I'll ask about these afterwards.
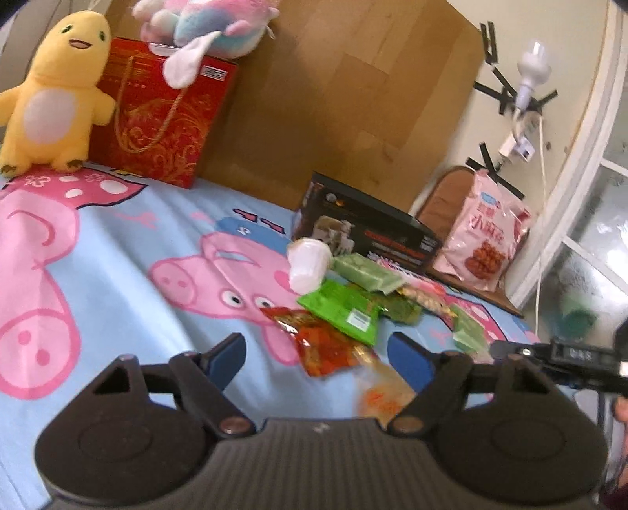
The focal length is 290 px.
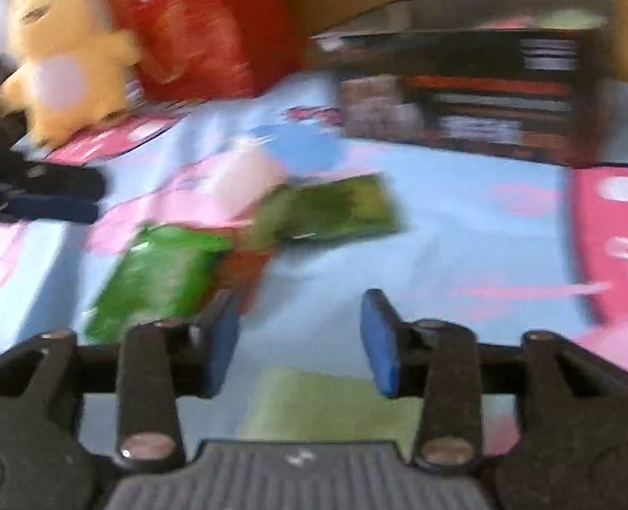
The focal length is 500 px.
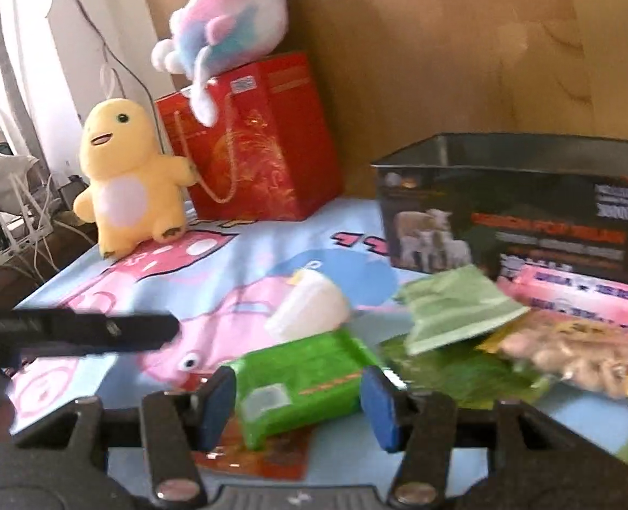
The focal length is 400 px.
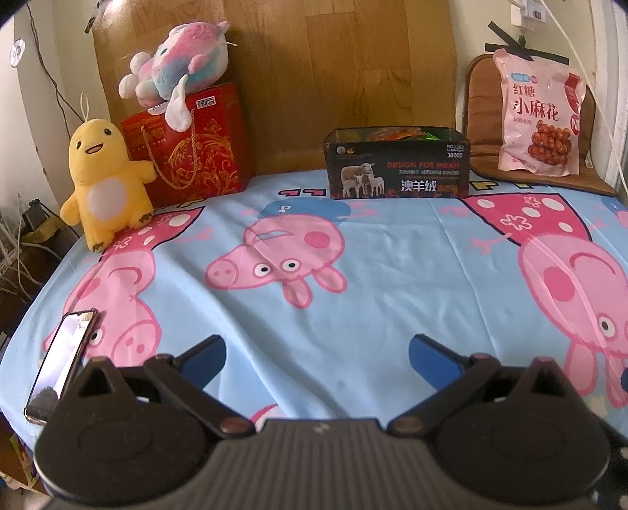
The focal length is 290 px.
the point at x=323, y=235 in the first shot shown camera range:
0.373 m
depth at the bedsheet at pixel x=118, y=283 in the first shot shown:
0.169 m
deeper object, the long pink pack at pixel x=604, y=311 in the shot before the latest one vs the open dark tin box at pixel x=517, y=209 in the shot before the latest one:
The open dark tin box
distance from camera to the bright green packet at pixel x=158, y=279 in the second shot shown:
0.248 m
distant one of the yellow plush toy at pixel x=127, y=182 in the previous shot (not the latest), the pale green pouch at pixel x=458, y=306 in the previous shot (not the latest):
The yellow plush toy
